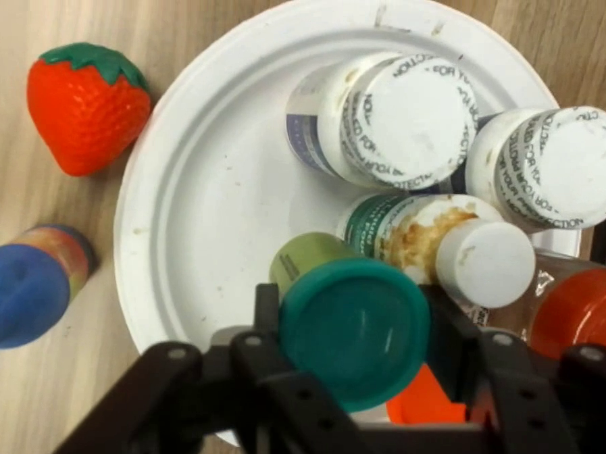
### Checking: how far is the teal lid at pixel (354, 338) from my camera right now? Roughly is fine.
16 cm.

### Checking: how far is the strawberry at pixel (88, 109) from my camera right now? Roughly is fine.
18 cm.

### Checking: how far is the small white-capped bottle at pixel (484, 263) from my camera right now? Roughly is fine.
15 cm.

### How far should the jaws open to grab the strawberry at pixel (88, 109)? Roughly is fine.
4 cm.

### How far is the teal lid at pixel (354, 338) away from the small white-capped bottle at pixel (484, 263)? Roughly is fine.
5 cm.

